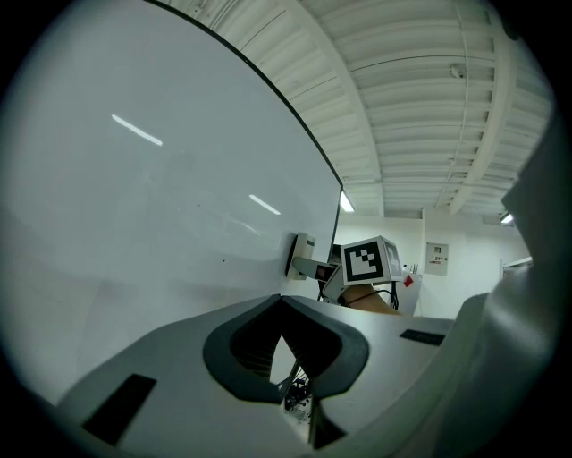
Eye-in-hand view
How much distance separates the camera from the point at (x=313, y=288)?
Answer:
433 mm
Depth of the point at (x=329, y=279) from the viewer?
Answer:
206 mm
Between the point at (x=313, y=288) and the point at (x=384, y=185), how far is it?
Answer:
2601 mm
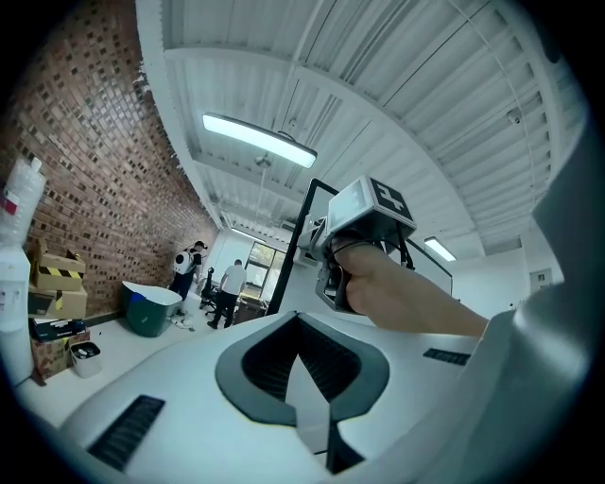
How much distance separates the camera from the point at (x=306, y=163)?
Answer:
1253 mm
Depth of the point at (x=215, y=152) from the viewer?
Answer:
1956 mm
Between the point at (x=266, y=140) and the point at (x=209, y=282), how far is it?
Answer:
3909 mm
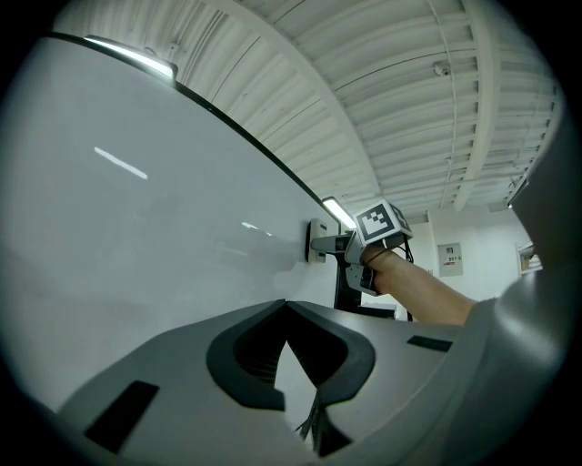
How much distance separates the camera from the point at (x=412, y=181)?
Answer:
1657 mm
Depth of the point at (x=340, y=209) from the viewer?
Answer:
2026 mm
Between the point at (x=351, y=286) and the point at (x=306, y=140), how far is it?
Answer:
1679 mm
